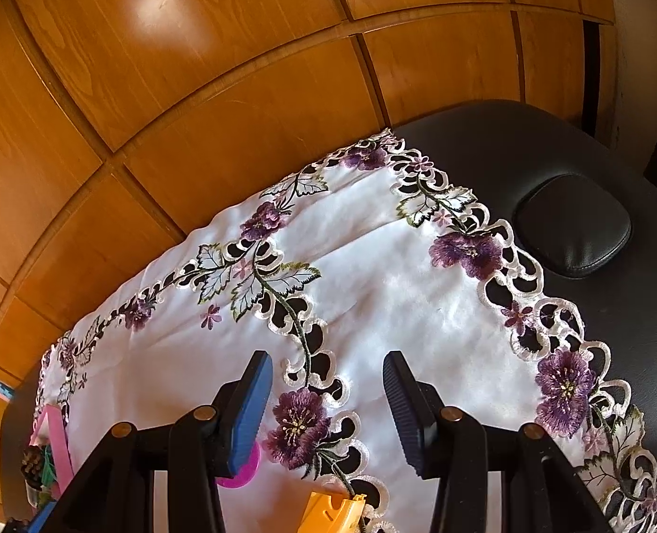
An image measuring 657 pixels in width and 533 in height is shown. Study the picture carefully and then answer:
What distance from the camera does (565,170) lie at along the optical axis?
23.9 centimetres

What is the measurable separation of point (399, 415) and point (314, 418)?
114 millimetres

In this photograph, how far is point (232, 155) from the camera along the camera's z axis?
382 mm

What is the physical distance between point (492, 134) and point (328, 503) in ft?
1.362

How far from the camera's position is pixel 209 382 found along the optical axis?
228 millimetres

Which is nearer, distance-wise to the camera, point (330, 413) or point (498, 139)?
point (330, 413)

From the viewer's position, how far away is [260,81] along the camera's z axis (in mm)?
326

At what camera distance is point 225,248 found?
0.320 metres

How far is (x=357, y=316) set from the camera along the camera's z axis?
0.722 feet

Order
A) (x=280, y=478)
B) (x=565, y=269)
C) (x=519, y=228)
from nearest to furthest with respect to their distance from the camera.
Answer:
(x=280, y=478) → (x=565, y=269) → (x=519, y=228)

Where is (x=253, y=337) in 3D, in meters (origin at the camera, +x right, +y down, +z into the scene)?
(-0.066, 0.062, 0.242)

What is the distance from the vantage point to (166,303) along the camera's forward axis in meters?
0.310

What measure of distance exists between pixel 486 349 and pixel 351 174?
242 millimetres

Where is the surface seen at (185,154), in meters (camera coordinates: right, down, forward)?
(-0.200, -0.160, 0.353)

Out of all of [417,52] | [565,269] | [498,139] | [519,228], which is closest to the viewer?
[565,269]

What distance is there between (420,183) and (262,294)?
194 mm

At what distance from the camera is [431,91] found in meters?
0.406

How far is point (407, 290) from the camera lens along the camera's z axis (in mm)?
219

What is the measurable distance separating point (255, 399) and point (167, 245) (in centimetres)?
43.0

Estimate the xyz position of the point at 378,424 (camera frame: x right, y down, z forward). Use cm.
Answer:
(3.2, 10.1, 16.5)

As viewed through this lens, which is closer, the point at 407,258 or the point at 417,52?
the point at 407,258

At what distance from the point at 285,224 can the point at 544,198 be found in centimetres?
27.8

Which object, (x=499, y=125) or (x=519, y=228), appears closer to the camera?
(x=519, y=228)
